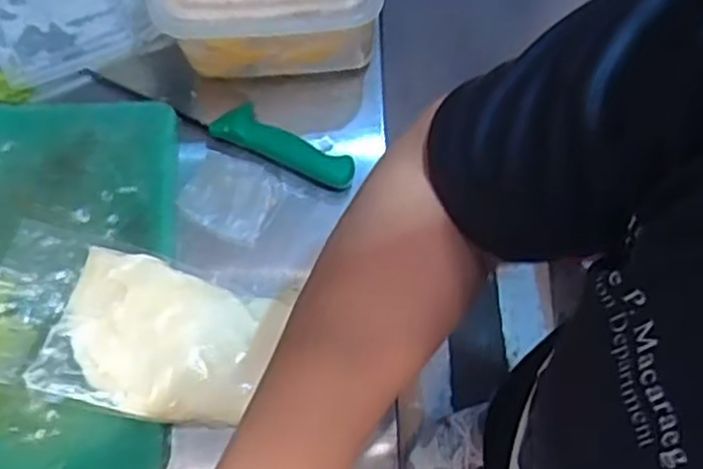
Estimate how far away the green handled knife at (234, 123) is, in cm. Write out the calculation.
Edges: (83, 70), (349, 187)
Physical span across the view ~ 26.0 cm
Span in the image = sqrt((349 - 83)**2 + (187 - 70)**2) = 291 px
Focal length ~ 760 px
Depth = focal length * physical span / span in the image = 760 * 26.0 / 291 = 67.9 cm
